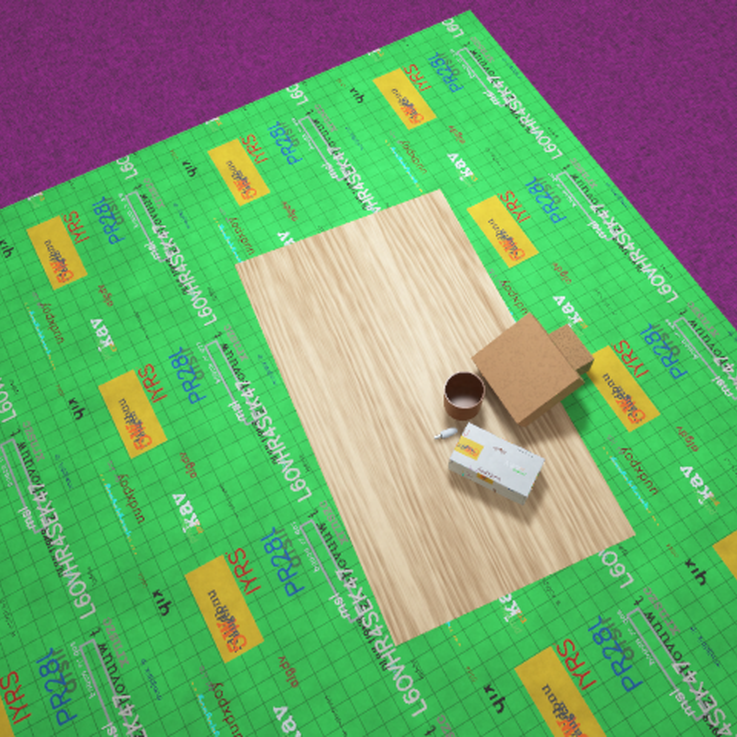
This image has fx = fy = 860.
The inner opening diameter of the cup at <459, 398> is 52 millimetres.
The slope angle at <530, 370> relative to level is 27°.
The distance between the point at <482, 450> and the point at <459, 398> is 102 millimetres.
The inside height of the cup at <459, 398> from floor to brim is 46 millimetres.
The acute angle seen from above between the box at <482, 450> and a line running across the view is 29°.
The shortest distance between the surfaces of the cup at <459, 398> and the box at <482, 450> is 17 millimetres.
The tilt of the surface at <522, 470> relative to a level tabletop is 0°.
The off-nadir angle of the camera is 25°.
